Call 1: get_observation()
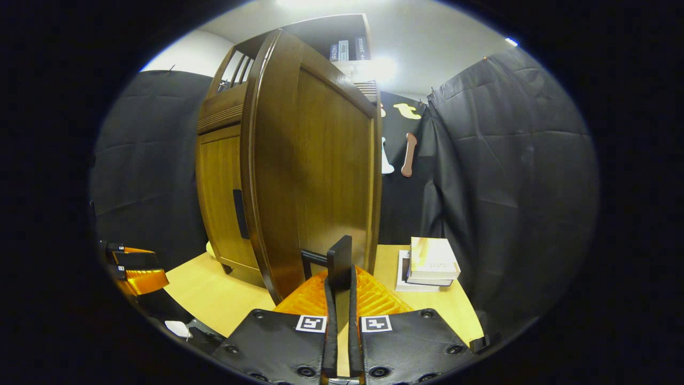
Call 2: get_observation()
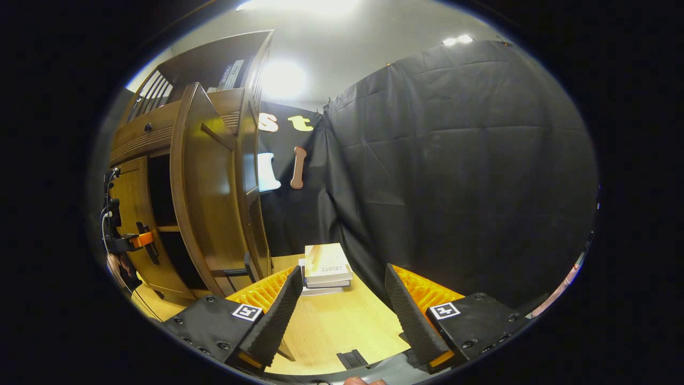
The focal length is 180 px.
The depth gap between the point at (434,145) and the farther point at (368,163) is 14.8 inches.
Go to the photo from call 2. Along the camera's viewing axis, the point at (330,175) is 53.8 inches out.
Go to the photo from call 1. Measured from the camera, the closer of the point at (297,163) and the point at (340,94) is the point at (297,163).
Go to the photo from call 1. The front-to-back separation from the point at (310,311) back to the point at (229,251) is 15.3 inches.
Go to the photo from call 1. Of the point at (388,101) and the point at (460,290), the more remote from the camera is the point at (388,101).
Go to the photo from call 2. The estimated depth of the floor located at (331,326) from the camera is 15.3 inches.
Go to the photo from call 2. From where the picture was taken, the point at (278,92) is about 53.3 inches away.
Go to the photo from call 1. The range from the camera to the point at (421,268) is 18.8 inches.
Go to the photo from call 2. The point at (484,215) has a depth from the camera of 18.2 inches.
